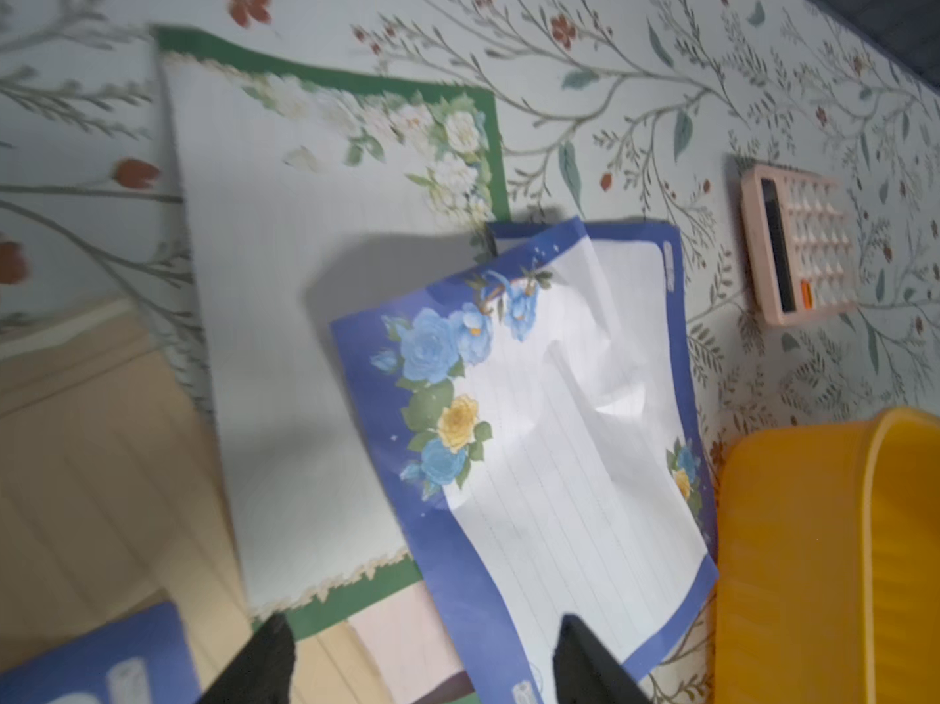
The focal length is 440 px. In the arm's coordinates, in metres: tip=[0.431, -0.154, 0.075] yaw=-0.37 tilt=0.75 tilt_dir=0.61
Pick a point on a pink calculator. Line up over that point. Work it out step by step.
Pink calculator: at (799, 245)
Where the gripper would land: (346, 577)
Offset right in the image ≈ 0.272 m
Offset up in the image ≈ 0.151 m
Image right, in the arm's axes = (cos(yaw), sin(yaw)) = (cos(-0.37), sin(-0.37)) = (0.932, -0.362)
Image up, in the arm's axes = (-sin(yaw), cos(yaw)) = (0.362, 0.932)
Move = offset right * image right + offset up * image up = 0.272 * (0.932, -0.362) + 0.151 * (0.362, 0.932) = (0.308, 0.042) m
Goal = tip + move = (0.431, -0.154) + (0.308, 0.042) = (0.739, -0.112) m
Length of the move = sqrt(0.308^2 + 0.042^2) = 0.311 m
Lined up already (within 0.02 m)? 0.311 >= 0.02, so no
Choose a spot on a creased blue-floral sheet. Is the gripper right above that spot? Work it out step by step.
Creased blue-floral sheet: at (542, 436)
Where the gripper would land: (346, 577)
Offset right in the image ≈ 0.083 m
Offset up in the image ≈ 0.043 m
Image right, in the arm's axes = (cos(yaw), sin(yaw)) = (cos(-0.37), sin(-0.37)) = (0.932, -0.362)
Image up, in the arm's axes = (-sin(yaw), cos(yaw)) = (0.362, 0.932)
Move = offset right * image right + offset up * image up = 0.083 * (0.932, -0.362) + 0.043 * (0.362, 0.932) = (0.093, 0.010) m
Goal = tip + move = (0.431, -0.154) + (0.093, 0.010) = (0.524, -0.144) m
Length of the move = sqrt(0.093^2 + 0.010^2) = 0.094 m
Lined up (within 0.02 m)? 0.094 >= 0.02, so no
